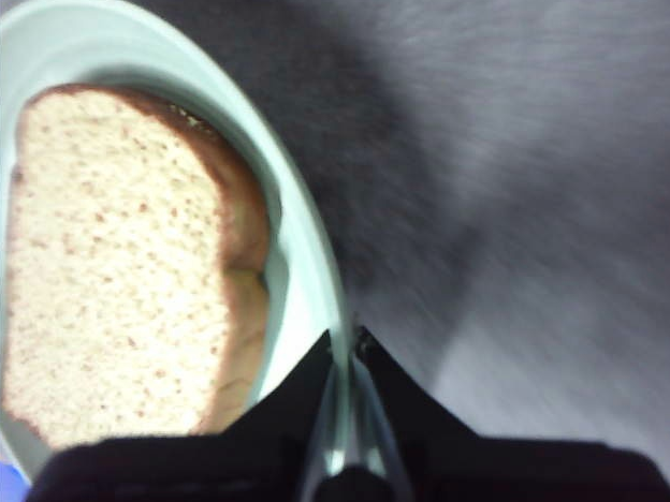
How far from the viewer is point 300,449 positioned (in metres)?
0.07

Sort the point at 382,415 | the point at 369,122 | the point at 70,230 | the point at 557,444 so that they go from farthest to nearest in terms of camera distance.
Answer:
the point at 70,230, the point at 369,122, the point at 382,415, the point at 557,444

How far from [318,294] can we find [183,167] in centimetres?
5.5

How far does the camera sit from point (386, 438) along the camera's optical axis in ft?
0.27

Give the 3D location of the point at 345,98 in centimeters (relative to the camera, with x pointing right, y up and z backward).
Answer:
(0.3, 4.5, -14.3)

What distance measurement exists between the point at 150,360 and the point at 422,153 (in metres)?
0.11

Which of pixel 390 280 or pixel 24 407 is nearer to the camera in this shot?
pixel 390 280

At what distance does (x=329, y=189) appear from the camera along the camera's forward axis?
15.1 cm

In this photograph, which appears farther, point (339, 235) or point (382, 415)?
point (339, 235)

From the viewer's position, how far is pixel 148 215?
6.05 inches

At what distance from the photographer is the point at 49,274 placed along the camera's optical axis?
0.18m

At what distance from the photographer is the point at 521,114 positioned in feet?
0.40

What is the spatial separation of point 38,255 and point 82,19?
0.09 meters

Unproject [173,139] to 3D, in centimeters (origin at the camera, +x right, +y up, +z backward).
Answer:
(-4.8, 3.3, -14.5)

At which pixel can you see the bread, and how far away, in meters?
[114, 262], 0.164 meters

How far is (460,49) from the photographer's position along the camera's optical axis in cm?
12.7

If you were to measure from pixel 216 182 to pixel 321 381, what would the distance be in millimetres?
69

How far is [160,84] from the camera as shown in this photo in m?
0.16

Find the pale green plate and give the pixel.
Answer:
(308, 247)
